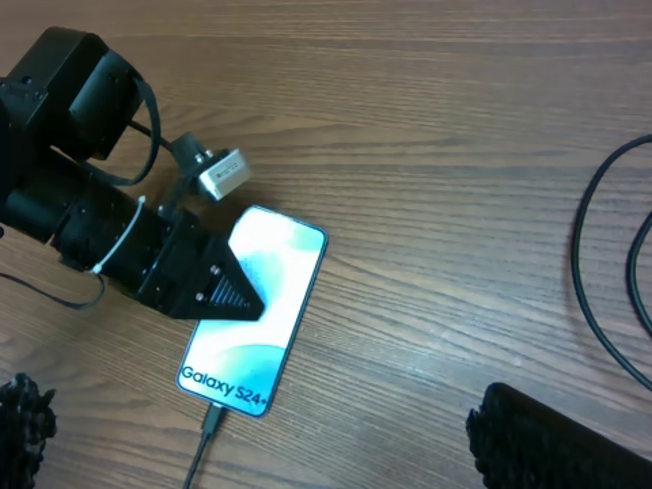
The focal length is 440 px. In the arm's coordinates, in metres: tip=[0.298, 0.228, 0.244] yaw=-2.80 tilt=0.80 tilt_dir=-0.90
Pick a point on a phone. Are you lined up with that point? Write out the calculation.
Phone: pixel (237, 352)
Where the gripper would land if it went straight down: (375, 392)
Error right in the image ~ -0.108 m
Error up in the image ~ 0.030 m
Image right, in the arm's axes = (cos(yaw), sin(yaw)) = (cos(-2.80), sin(-2.80)) = (-0.942, -0.335)
Image up, in the arm's axes = (-sin(yaw), cos(yaw)) = (0.335, -0.942)
Move = error right * image right + error up * image up = -0.108 * (-0.942, -0.335) + 0.030 * (0.335, -0.942) = (0.112, 0.008) m
Target = tip + move = (0.298, 0.228) + (0.112, 0.008) = (0.410, 0.236) m
Length of the move = sqrt(0.112**2 + 0.008**2) = 0.112 m
Lined up (within 0.02 m)? 0.112 >= 0.02, so no
